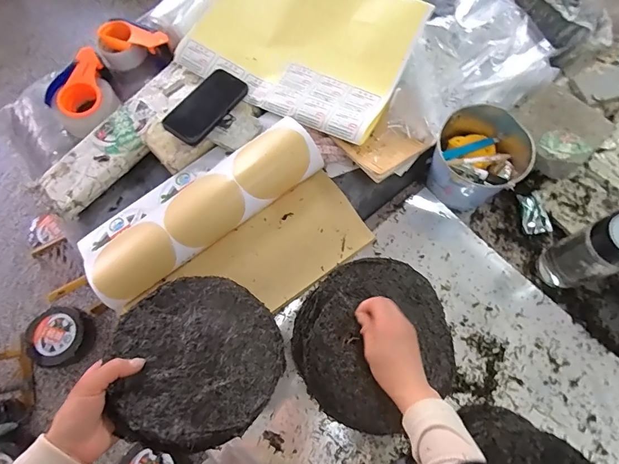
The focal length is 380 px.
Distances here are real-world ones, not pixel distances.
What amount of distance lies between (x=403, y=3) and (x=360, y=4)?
0.080 metres

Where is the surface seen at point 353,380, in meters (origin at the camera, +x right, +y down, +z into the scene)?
(0.060, 0.203, 0.514)

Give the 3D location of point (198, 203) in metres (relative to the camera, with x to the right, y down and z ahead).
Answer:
(-0.187, -0.048, 0.635)

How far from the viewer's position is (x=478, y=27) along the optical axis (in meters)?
0.706

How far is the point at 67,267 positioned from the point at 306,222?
3.111 feet

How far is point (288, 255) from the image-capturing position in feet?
2.178

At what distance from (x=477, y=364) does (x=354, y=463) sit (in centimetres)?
25.2

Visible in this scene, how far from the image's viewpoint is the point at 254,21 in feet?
2.425

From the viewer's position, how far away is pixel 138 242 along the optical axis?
25.86 inches

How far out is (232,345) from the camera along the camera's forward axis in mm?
454

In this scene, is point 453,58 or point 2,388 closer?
point 453,58

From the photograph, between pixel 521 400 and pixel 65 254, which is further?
pixel 65 254

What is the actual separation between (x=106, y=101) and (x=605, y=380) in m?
1.016

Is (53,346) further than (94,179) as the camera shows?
Yes

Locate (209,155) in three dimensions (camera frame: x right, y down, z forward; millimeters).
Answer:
(-183, -141, 691)

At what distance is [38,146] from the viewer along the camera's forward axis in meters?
0.764

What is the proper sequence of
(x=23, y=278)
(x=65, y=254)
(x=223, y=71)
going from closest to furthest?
(x=223, y=71) < (x=65, y=254) < (x=23, y=278)

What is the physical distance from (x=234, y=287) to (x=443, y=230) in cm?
41.0

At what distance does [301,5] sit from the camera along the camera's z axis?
0.726m

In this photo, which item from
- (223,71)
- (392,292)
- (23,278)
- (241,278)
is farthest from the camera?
(23,278)

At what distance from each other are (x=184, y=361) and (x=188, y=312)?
0.204 ft

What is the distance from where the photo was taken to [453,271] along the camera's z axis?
2.197 feet

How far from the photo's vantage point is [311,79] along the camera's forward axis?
2.333 feet
